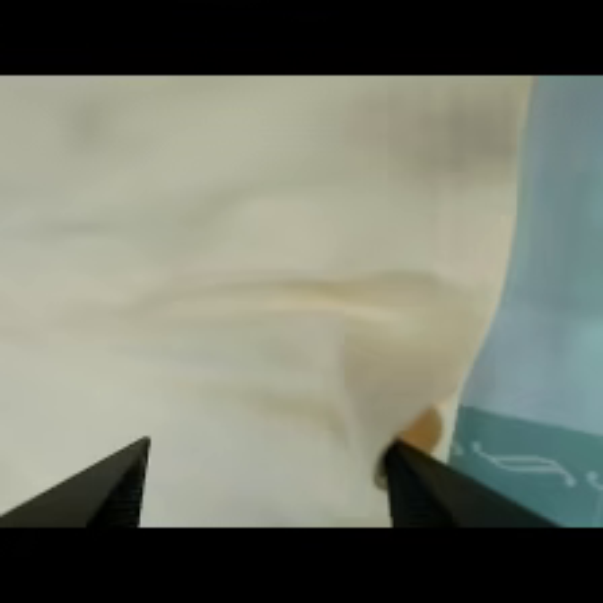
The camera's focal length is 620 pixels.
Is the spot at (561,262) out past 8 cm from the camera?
Yes
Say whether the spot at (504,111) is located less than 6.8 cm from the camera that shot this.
No
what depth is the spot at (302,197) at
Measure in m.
Approx. 0.21 m
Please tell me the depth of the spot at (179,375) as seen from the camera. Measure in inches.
Approx. 11 in
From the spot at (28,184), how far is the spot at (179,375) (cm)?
Approx. 11 cm
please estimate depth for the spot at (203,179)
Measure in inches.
Approx. 9 in
